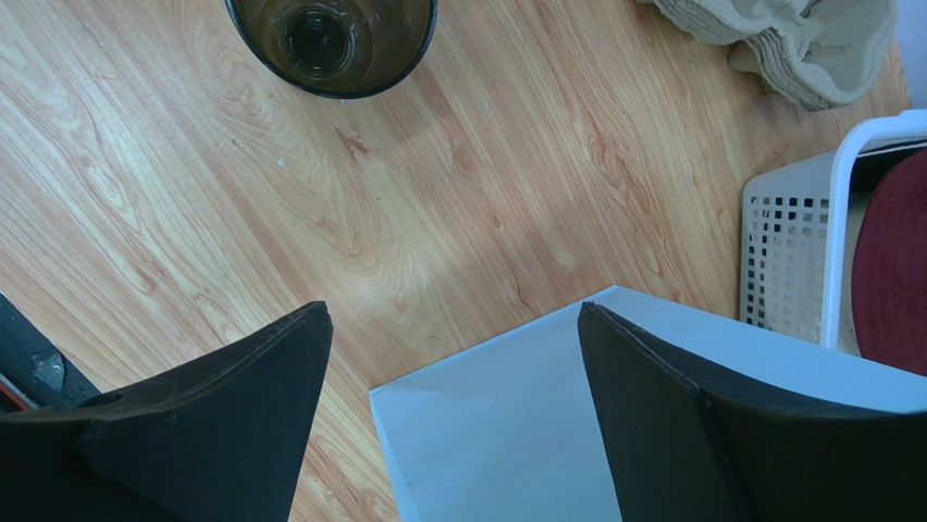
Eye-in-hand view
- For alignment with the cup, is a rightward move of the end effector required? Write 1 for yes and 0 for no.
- 0
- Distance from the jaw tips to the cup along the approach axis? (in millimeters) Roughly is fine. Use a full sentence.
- Counting only the direction the gripper points, the cup is ahead of the jaw tips by 200 mm.
